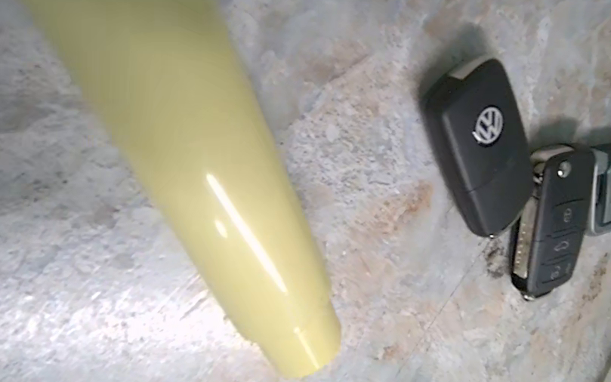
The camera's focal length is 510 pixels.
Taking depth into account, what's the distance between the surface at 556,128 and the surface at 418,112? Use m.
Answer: about 0.075 meters
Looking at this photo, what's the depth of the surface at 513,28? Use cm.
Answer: about 17.9 centimeters
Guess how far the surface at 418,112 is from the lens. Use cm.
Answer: about 17.4 centimeters
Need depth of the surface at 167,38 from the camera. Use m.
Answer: about 0.106 meters
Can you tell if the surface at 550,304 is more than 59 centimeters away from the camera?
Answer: no
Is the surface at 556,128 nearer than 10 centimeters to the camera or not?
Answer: no
